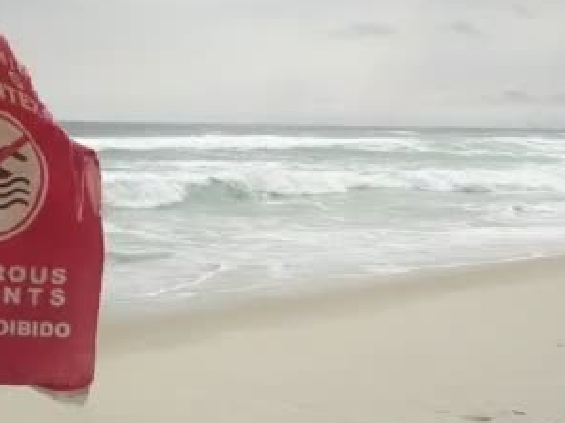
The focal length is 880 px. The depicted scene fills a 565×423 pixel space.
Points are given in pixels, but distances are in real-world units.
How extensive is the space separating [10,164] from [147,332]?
4583mm

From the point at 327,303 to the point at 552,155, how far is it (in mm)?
32170

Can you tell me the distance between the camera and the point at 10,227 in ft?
7.41

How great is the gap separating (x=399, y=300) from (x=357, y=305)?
1.65 ft

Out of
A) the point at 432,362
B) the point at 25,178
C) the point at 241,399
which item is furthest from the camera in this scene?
the point at 432,362

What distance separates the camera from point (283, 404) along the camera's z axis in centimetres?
506

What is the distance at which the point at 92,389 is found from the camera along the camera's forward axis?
513 centimetres

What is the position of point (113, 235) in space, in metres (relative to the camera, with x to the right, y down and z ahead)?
(-2.44, 0.35, 12.48)

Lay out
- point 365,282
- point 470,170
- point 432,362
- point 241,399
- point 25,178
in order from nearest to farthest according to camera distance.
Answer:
point 25,178 → point 241,399 → point 432,362 → point 365,282 → point 470,170

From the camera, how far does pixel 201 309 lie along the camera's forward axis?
7.51 metres

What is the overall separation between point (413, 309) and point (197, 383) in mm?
2926

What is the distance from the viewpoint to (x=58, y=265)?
2.33 meters

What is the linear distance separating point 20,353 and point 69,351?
0.45ft

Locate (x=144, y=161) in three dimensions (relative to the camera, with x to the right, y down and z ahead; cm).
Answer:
(-462, -169, 2891)

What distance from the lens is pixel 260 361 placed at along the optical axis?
19.6 feet

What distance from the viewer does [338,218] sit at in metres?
15.9

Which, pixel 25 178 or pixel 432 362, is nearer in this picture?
pixel 25 178

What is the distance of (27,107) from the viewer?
2282mm

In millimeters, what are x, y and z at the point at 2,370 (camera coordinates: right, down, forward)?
(-758, 434, 2324)

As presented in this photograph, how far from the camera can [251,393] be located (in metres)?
5.26

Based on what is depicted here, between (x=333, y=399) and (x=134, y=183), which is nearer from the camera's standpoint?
(x=333, y=399)

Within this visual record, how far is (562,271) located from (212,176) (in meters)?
12.9
